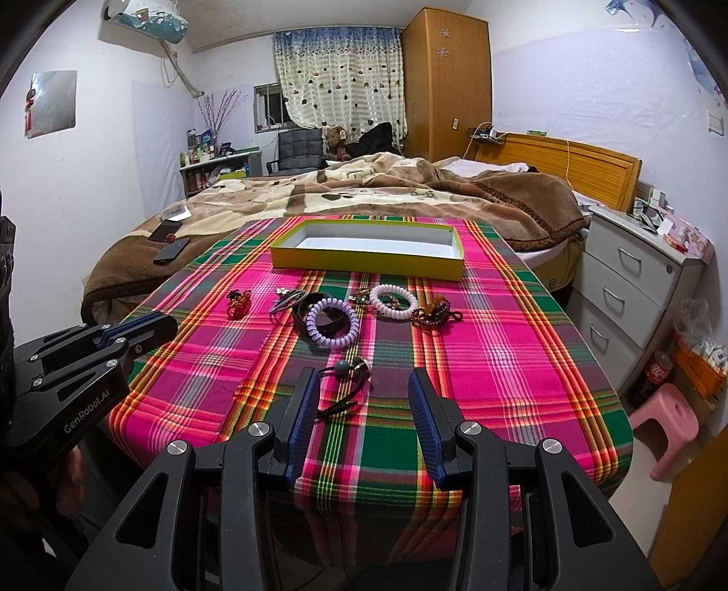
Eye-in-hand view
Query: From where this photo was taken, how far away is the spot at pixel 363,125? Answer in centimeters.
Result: 242.6 cm
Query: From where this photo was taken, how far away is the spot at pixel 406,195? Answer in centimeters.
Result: 109.6 cm
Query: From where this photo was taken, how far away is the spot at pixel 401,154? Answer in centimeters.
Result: 254.0 cm
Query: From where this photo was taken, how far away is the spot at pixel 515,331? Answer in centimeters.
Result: 27.3 cm
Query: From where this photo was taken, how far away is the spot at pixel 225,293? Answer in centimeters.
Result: 35.1 cm
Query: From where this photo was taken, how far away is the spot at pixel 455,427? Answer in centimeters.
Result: 7.9 cm
